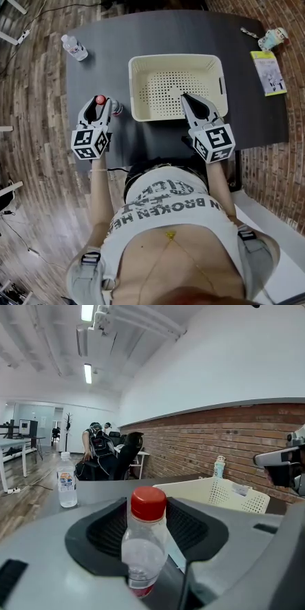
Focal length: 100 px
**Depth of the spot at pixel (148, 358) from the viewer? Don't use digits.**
Two hundred one centimetres

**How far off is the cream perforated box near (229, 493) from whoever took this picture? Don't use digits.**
Thirty-nine centimetres

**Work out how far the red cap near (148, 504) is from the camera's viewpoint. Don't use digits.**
Nine centimetres

